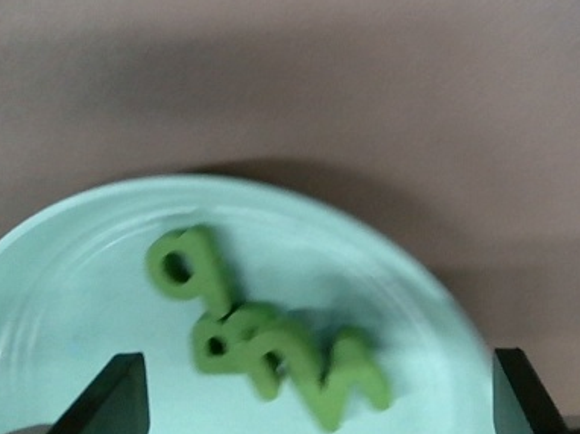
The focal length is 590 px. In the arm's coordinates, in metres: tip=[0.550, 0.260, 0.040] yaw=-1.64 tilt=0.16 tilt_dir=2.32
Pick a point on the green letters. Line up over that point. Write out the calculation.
Green letters: pixel (267, 343)
Spot straight below the gripper: (339, 294)
Gap right in the image ≈ -0.023 m
Gap up in the image ≈ -0.015 m
Image right, in the arm's axes = (cos(yaw), sin(yaw)) = (cos(-1.64), sin(-1.64)) = (-0.069, -0.998)
Image up, in the arm's axes = (-sin(yaw), cos(yaw)) = (0.998, -0.069)
Move = gap right × image right + gap up × image up = -0.023 × (-0.069, -0.998) + (-0.015) × (0.998, -0.069) = (-0.013, 0.024) m
Goal = tip + move = (0.550, 0.260) + (-0.013, 0.024) = (0.537, 0.284) m
Length of the move = √((-0.013)² + 0.024²) = 0.027 m
Already lined up (within 0.02 m)? 0.027 ≥ 0.02, so no
